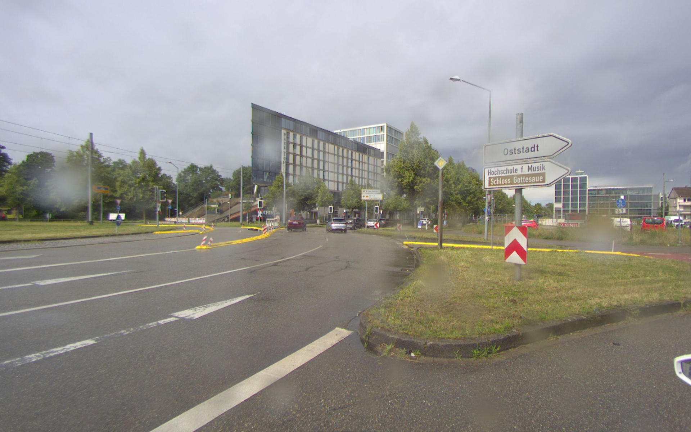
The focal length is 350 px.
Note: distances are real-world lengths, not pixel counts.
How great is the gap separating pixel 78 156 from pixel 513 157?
6962cm

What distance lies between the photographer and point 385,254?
3217cm

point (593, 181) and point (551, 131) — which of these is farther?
point (551, 131)

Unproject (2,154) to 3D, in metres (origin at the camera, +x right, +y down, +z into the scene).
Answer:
(-66.40, -11.71, 68.01)

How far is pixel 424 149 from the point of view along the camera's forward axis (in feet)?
161

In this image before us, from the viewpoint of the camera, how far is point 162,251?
38.8 feet

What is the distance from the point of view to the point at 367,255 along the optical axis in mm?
32320

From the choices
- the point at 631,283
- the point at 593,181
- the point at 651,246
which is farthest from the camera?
the point at 651,246

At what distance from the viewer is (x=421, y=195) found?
159 feet

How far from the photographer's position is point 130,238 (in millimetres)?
15843

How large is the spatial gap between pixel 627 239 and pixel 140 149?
67.2 metres

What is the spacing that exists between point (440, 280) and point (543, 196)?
106 inches

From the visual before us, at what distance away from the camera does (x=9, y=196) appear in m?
54.6

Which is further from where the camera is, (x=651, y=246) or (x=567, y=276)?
(x=651, y=246)

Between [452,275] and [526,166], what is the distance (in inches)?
103

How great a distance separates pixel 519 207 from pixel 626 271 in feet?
11.5

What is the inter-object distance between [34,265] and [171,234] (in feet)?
37.3

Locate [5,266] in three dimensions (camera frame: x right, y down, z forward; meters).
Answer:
(-7.90, 1.07, 8.18)

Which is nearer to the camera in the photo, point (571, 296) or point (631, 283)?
point (571, 296)

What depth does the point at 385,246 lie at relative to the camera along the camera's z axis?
32.1 meters

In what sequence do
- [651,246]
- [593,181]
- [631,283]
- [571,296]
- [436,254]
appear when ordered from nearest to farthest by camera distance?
[571,296] → [593,181] → [631,283] → [436,254] → [651,246]

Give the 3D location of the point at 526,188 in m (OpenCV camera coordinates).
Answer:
(3.70, -0.60, 7.36)

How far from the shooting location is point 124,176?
59846 millimetres
